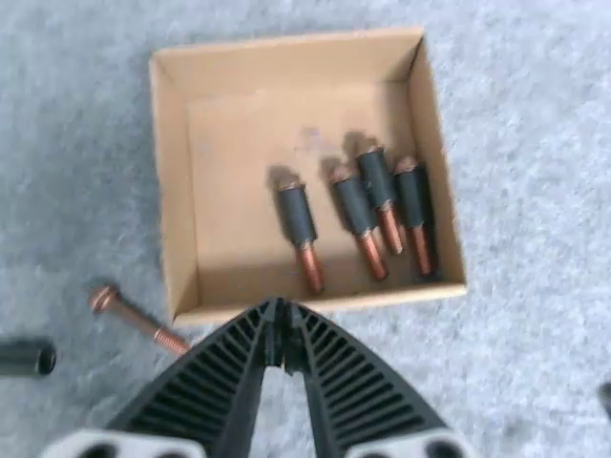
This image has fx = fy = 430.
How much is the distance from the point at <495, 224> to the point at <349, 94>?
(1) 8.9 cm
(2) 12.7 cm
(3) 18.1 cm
2
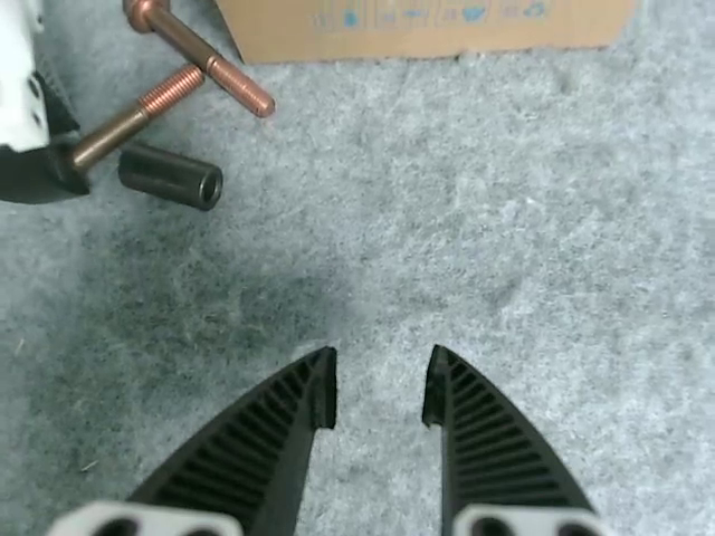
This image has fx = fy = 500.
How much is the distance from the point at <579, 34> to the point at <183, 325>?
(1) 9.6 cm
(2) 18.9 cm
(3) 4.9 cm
2
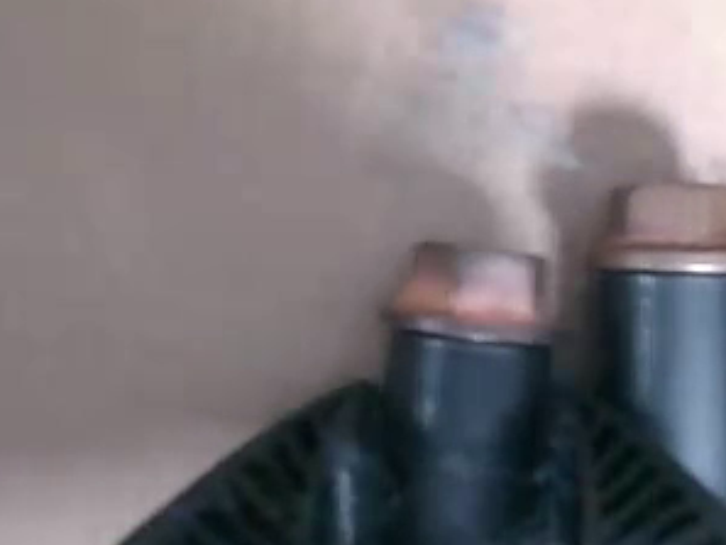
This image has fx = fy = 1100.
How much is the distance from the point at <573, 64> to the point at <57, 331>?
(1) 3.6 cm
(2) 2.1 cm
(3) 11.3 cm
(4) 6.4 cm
4
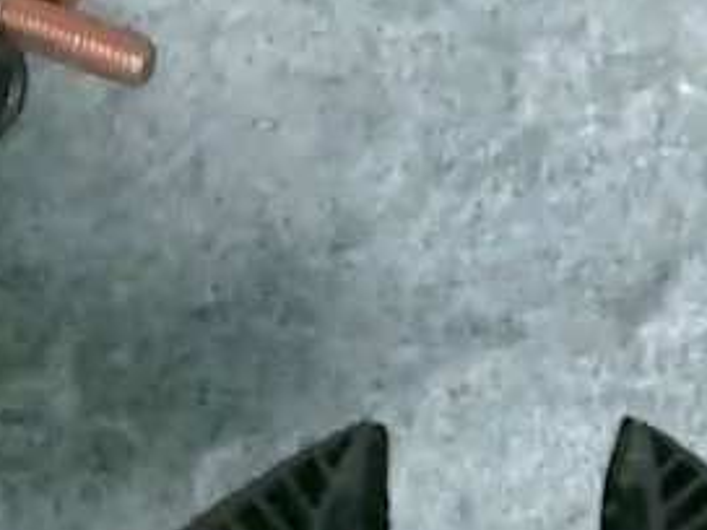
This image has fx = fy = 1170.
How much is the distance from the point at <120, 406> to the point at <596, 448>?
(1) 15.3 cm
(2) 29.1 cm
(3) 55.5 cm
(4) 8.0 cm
4
